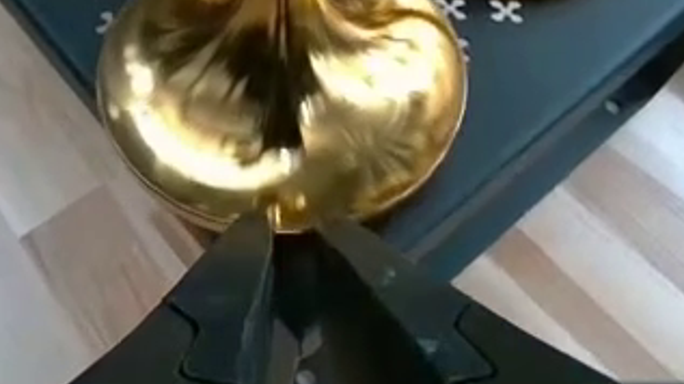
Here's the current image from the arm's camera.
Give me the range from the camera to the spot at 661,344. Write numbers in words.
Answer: Two hundred sixty-one millimetres
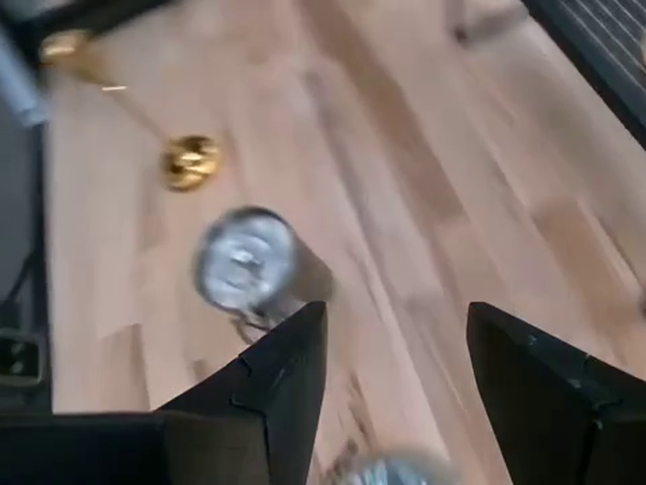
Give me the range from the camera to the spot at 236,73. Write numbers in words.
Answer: Five hundred eight millimetres
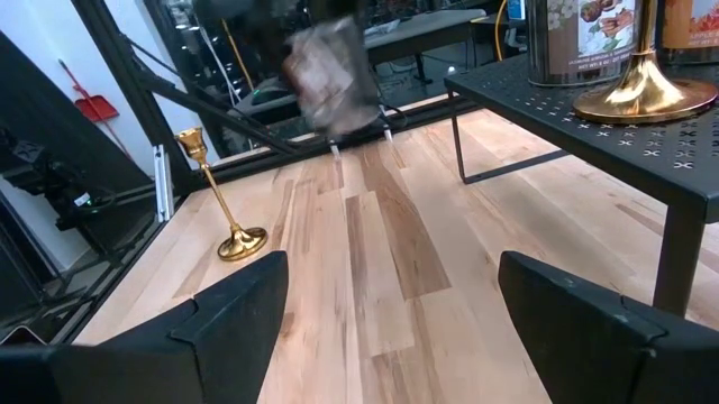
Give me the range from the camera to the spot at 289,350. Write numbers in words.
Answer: Three hundred one millimetres
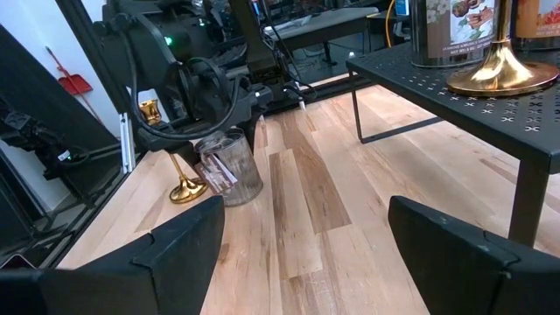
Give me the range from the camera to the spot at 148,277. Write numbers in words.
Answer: Fifty-six millimetres
